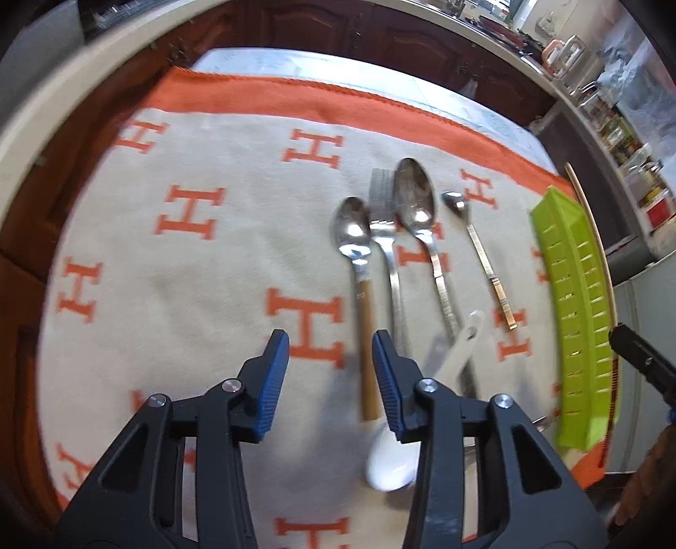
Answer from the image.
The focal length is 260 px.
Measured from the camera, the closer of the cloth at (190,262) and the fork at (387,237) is the cloth.
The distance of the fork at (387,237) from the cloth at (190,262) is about thirteen centimetres.
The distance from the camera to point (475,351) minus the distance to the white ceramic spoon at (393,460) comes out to four centimetres.
